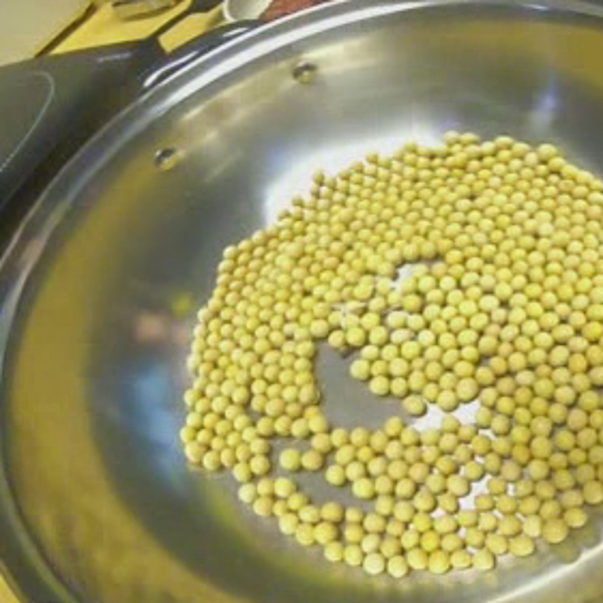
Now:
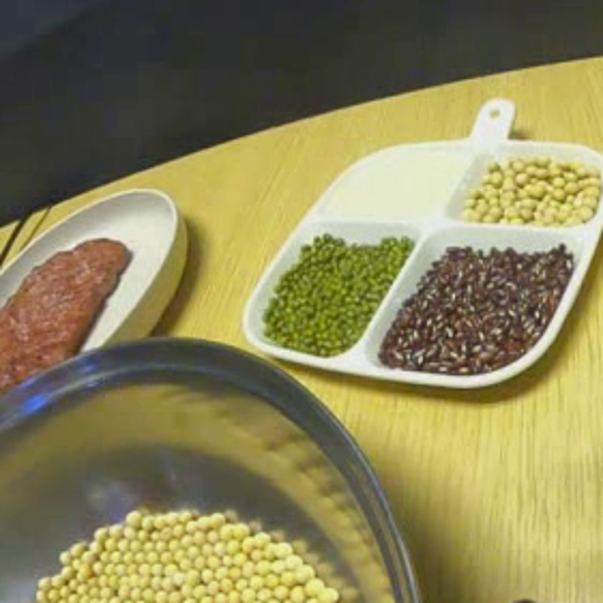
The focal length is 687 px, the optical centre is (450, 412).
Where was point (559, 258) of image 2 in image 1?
out of view
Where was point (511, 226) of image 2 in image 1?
out of view
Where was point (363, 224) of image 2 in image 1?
out of view
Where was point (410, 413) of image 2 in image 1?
out of view
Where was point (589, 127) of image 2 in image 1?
out of view
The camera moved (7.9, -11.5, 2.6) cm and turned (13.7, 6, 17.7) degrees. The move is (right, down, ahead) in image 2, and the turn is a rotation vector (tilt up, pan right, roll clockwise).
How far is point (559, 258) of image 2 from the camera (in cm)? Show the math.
Match in image 1: out of view, so can't triangulate
Depth ≈ 28.3 cm
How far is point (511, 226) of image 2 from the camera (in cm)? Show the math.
Match in image 1: out of view, so can't triangulate
Depth ≈ 29.4 cm
